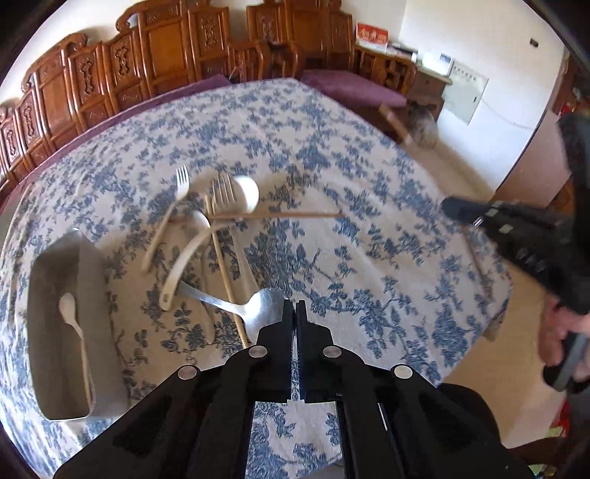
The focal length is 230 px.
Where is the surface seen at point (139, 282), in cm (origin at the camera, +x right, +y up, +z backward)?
(-17.1, -3.5, -20.7)

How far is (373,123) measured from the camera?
92.5 cm

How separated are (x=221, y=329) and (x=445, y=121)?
191.4 cm

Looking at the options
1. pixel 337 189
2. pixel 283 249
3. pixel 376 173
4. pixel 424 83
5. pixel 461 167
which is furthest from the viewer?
pixel 461 167

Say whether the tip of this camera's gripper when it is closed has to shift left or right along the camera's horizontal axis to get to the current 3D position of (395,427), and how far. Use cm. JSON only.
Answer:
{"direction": "right", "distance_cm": 3.2}

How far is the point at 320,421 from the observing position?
0.501ft

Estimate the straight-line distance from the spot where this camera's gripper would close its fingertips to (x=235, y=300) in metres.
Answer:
0.10

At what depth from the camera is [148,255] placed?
0.22m

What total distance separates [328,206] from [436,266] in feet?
0.52

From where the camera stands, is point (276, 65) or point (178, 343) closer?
point (178, 343)

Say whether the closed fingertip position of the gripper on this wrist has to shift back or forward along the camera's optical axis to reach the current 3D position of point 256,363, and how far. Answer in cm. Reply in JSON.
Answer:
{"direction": "back", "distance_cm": 5.7}

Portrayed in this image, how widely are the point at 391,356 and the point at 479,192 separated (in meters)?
1.71

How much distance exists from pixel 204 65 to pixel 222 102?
2.567 ft

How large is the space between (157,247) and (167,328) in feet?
0.33

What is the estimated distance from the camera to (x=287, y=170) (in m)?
0.31

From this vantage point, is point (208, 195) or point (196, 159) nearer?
point (208, 195)

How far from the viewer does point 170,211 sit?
0.832ft

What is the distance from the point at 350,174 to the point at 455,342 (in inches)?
10.61

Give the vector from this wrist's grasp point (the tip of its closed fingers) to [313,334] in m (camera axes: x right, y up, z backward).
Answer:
(0.009, -0.003, 0.033)

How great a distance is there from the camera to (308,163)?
1.070 ft

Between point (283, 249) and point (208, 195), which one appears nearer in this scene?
point (283, 249)

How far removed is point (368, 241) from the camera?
255 millimetres

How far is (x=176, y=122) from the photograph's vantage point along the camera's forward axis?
0.40m

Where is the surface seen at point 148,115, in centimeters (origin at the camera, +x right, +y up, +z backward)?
(-39.6, 36.5, -43.7)

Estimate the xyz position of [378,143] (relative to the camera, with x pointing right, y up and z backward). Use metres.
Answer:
(0.163, 0.208, -0.384)

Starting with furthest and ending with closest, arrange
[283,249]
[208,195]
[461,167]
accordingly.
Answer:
[461,167] > [208,195] > [283,249]

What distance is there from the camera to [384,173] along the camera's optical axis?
1.084 ft
